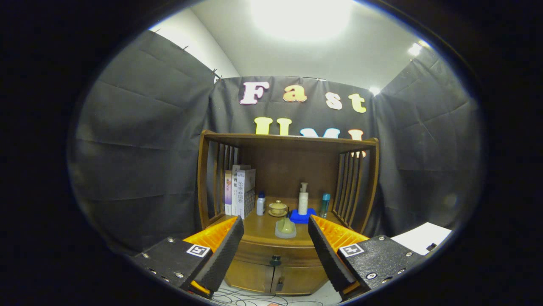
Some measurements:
(1) Is the spot at pixel (214, 220) in front of the spot at pixel (371, 78), as seen from the camera?
Solution: yes
(2) Is the spot at pixel (203, 128) in front of the spot at pixel (201, 174), as seen from the camera?
Solution: no
(3) Is the spot at pixel (264, 140) in front of the spot at pixel (231, 60), as seen from the camera?
Solution: yes
(4) I want to know how far the spot at pixel (259, 201) is from the camera. [inches] Reply in plain English.
Solution: Looks like 23.5 inches.
(5) Measure the spot at pixel (203, 128) to the spot at pixel (231, 60), straight line. [inches] Reply in plain English.
Solution: Around 87.9 inches.
